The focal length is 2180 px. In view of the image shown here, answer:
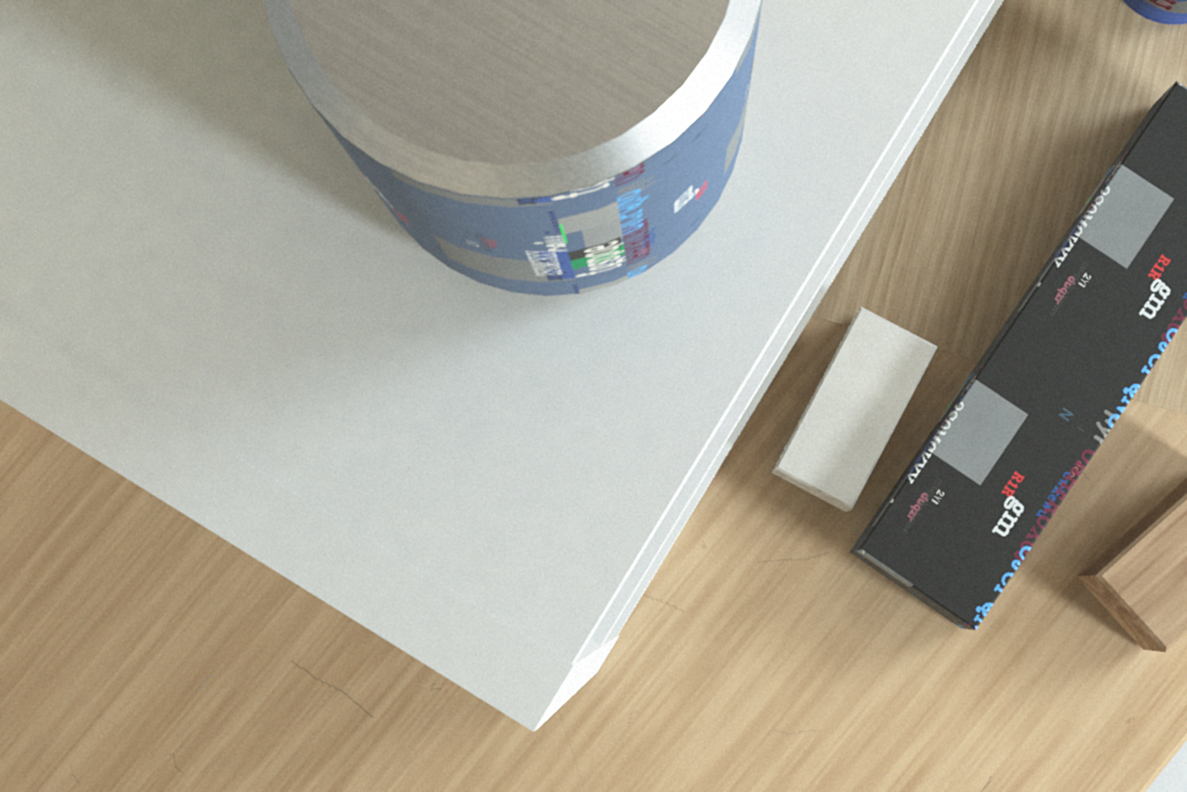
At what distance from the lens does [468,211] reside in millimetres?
328

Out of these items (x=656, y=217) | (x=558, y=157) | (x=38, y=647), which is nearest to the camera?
(x=558, y=157)

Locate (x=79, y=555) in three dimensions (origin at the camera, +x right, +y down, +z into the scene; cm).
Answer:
(-17.9, 5.5, 75.8)

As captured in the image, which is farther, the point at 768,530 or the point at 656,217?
the point at 768,530

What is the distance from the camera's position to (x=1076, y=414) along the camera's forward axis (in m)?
0.712

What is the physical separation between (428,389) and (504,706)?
0.203 ft

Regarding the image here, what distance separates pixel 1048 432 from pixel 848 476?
67 millimetres

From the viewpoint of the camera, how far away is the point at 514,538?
1.358 feet

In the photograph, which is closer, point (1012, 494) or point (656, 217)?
point (656, 217)

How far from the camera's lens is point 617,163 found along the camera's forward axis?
31.1 centimetres

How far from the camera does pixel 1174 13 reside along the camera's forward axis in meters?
0.747

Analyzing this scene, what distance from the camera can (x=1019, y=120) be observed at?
0.759 metres

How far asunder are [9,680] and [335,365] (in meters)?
0.384

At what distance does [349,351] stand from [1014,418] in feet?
1.141

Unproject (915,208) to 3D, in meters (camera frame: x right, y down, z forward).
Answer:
(0.112, -0.065, 0.758)

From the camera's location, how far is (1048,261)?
2.446 feet

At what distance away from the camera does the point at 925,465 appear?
712 millimetres
